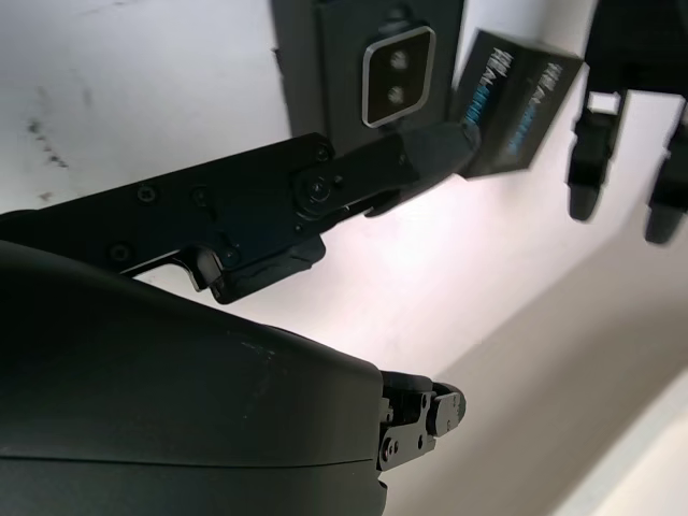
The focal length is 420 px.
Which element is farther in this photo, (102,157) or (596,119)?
(596,119)

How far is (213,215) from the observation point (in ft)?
0.261

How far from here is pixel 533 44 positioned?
0.258 m

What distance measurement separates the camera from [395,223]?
32.2 centimetres

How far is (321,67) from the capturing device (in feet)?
0.561

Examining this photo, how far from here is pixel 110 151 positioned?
0.179 m

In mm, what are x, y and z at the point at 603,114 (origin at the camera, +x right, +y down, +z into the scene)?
(154, -89, 257)

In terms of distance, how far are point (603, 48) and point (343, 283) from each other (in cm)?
22.1

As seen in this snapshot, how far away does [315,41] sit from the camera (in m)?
0.165

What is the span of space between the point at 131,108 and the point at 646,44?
248 millimetres

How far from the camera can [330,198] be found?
3.65 inches

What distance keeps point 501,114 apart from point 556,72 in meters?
0.047

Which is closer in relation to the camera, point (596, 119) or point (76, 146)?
point (76, 146)

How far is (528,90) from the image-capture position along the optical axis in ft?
0.875

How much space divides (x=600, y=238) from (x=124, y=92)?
2.047 feet

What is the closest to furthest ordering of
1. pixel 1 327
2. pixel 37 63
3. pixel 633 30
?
pixel 1 327 → pixel 37 63 → pixel 633 30

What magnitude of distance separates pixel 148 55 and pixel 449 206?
0.808 feet

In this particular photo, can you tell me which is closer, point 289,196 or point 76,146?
point 289,196

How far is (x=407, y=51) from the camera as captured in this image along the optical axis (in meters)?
0.184

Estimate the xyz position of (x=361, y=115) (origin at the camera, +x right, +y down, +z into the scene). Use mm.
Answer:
(4, -65, 192)

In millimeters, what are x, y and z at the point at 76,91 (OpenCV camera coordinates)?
(-106, -65, 161)

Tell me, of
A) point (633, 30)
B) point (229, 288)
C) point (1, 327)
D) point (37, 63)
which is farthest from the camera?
point (633, 30)

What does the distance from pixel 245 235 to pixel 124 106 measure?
13.1cm
